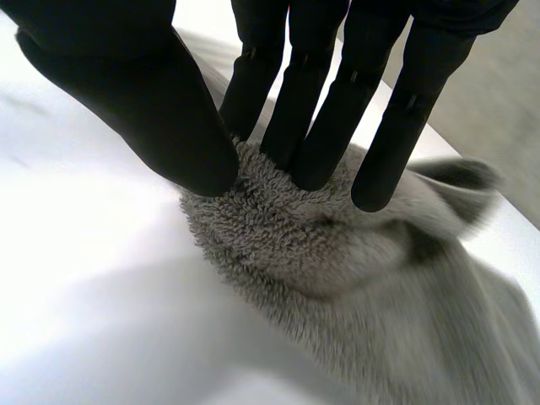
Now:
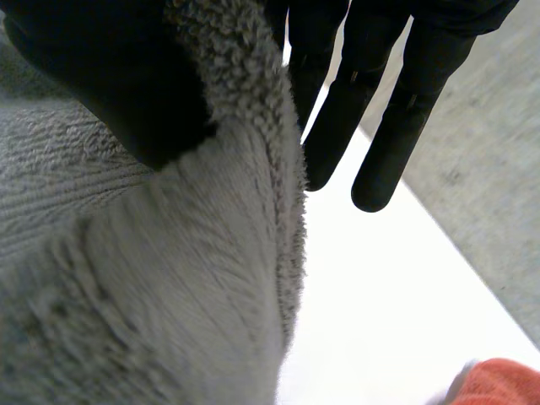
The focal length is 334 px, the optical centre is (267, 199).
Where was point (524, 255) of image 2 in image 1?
out of view
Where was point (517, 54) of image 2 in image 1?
out of view
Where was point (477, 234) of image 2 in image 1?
out of view
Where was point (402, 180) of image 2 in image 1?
[533, 224]
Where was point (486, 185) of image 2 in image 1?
out of view
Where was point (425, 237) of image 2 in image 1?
out of view
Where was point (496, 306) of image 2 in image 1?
out of view
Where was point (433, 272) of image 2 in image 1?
out of view
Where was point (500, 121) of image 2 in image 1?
out of view
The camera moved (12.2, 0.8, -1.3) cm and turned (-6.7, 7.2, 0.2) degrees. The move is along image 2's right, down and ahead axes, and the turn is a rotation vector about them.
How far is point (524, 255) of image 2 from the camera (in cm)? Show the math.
Match in image 1: out of view, so can't triangulate
Depth by eye ~ 50.5 cm
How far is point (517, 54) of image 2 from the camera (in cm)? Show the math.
Match in image 1: out of view, so can't triangulate
Depth by eye ~ 47.3 cm
